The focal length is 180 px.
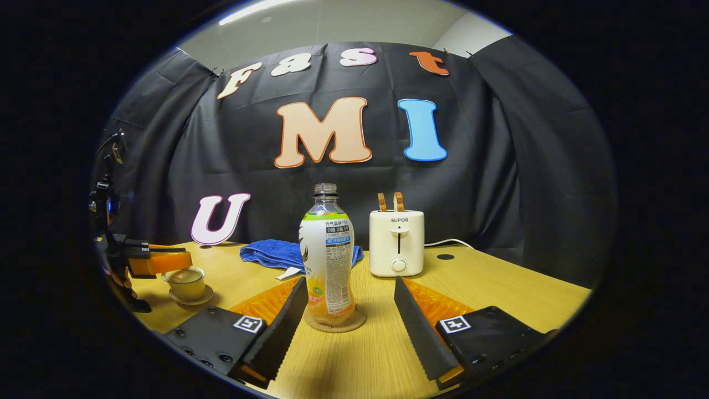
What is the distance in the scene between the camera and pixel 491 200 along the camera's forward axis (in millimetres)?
626

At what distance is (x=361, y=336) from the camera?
7.31 inches

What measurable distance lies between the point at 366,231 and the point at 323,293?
565 mm

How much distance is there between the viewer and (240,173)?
0.79 meters

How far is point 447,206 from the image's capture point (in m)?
0.67

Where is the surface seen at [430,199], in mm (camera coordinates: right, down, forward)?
(305, -14, 678)

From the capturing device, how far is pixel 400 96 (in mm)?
670

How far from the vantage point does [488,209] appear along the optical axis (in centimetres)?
63.0

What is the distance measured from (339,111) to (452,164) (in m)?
0.55

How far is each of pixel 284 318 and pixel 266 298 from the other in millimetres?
27

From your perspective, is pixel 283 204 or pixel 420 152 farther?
pixel 283 204

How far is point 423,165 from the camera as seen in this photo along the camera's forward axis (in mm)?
688

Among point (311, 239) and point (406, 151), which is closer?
point (311, 239)

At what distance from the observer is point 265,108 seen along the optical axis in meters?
0.72

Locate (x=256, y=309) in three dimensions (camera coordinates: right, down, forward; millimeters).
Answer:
(-61, 76, 80)

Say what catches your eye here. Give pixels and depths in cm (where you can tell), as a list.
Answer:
- water bottle (327, 255)
- teacup (188, 288)
- wooden table (498, 288)
- white toaster (396, 243): 36.8 cm
- round coaster (335, 325): 19.3 cm

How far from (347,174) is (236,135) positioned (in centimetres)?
68.4

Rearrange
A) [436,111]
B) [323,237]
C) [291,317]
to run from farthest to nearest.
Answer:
[436,111]
[323,237]
[291,317]
